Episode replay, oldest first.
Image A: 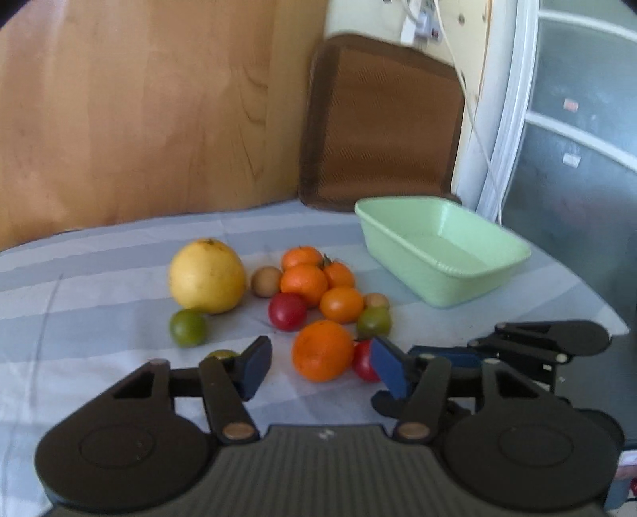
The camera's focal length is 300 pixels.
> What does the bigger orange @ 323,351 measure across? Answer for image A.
roughly 4.0 cm
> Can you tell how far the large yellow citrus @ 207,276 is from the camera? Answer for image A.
roughly 20.4 cm
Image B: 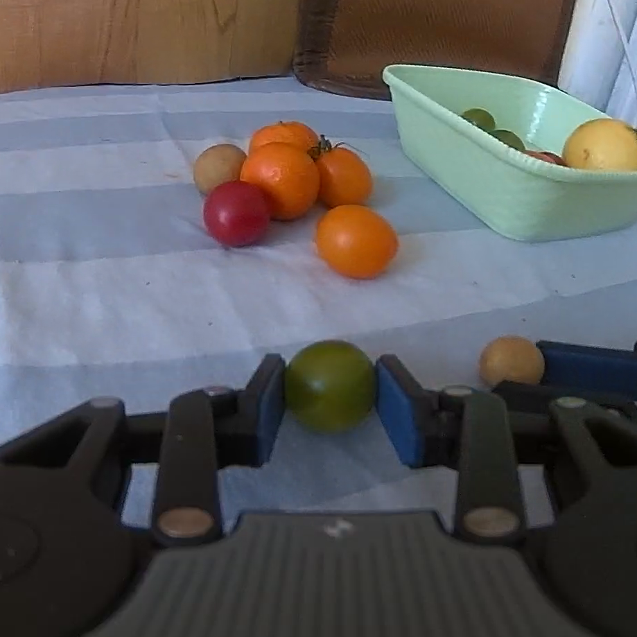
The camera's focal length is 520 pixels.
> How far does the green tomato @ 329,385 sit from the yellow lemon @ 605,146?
roughly 24.5 cm
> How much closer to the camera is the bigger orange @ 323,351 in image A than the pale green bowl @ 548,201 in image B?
6.8 cm
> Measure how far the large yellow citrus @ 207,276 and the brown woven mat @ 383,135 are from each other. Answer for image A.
roughly 41.9 cm
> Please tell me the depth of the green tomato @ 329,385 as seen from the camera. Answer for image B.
roughly 13.6 cm
